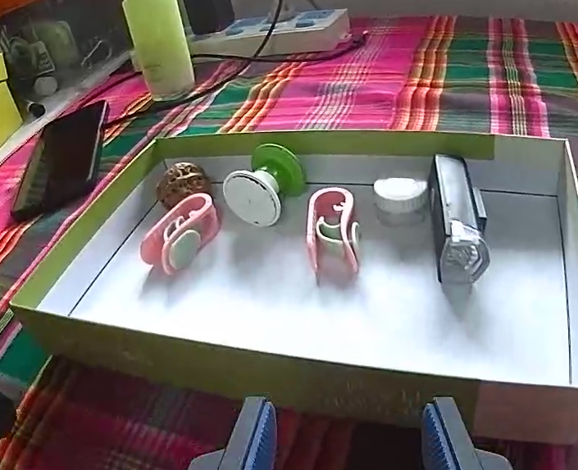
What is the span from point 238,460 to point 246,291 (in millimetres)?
145

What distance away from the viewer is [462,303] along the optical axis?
200 millimetres

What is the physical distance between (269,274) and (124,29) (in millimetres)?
617

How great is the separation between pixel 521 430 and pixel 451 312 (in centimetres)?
6.5

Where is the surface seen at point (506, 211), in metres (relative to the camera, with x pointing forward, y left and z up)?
(0.238, -0.109, 0.014)

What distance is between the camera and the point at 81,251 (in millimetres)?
255

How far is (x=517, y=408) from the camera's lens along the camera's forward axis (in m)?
0.135

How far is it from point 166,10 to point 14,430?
36.8 cm

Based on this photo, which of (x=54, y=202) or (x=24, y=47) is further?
(x=24, y=47)

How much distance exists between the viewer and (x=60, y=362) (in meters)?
0.227

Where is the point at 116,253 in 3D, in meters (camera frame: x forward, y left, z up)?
(0.282, 0.101, -0.009)

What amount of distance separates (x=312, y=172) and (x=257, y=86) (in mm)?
180

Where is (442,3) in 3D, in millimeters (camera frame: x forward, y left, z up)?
(581, -188, 303)

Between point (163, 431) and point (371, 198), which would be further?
point (371, 198)

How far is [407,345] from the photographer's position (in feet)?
0.626

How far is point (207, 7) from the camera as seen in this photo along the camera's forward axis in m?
0.525

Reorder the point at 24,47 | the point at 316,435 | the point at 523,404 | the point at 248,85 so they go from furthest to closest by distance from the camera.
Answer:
the point at 24,47 > the point at 248,85 > the point at 316,435 > the point at 523,404

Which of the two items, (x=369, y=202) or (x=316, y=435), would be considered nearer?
(x=316, y=435)

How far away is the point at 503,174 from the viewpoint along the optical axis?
0.795 ft

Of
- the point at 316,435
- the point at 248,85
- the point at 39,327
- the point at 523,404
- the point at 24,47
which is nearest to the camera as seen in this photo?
the point at 523,404

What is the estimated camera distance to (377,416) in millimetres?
161

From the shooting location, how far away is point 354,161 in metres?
0.271

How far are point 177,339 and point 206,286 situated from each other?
0.076 metres
